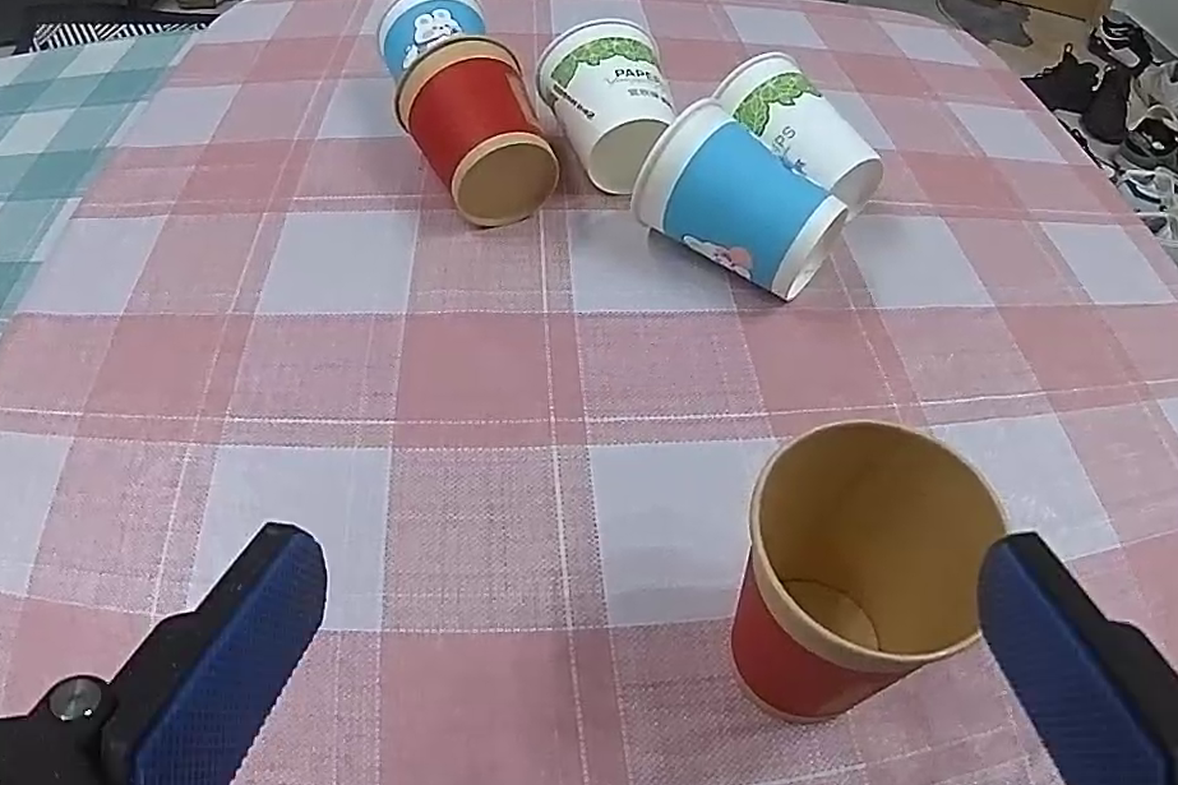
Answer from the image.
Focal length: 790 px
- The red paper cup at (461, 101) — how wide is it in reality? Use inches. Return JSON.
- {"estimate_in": 2.3}
